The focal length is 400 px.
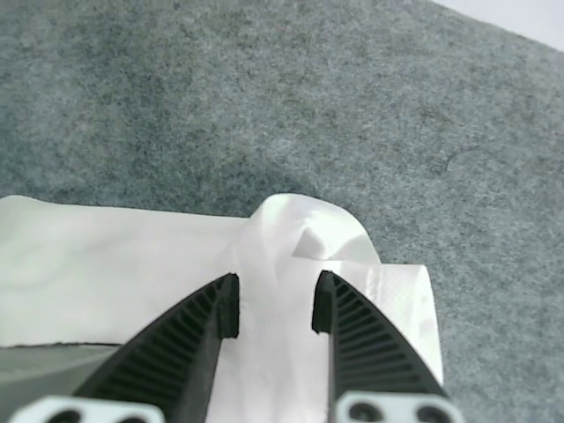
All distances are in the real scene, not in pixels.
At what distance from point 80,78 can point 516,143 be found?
0.679ft

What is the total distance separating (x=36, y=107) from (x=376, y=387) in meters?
0.187

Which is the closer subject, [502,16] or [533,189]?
[533,189]

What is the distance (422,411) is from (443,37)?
0.187 m

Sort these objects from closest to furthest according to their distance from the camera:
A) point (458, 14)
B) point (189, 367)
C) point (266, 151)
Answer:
point (189, 367)
point (266, 151)
point (458, 14)

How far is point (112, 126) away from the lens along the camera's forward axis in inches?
7.25

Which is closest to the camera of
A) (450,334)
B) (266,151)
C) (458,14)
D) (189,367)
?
(189,367)

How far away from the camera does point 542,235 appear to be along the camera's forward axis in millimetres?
174

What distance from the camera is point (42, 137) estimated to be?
0.596ft

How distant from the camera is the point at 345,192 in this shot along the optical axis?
0.177 meters

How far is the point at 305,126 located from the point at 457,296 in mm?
98

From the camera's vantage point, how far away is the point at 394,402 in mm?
75

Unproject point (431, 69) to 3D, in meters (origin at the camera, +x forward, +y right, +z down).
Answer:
(0.197, 0.076, -0.067)

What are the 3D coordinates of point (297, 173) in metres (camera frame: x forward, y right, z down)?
(0.179, 0.010, -0.015)

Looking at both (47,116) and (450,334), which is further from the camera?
(47,116)

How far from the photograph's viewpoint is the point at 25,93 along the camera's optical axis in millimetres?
188

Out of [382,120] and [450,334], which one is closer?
[450,334]

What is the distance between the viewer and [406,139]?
18.5 centimetres

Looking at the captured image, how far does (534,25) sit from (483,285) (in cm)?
14.3

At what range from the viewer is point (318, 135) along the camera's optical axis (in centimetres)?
18.5

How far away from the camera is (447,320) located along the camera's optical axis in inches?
6.39

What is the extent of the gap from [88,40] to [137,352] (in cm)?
17.0

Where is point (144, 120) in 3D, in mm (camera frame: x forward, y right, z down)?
(185, -61, -40)
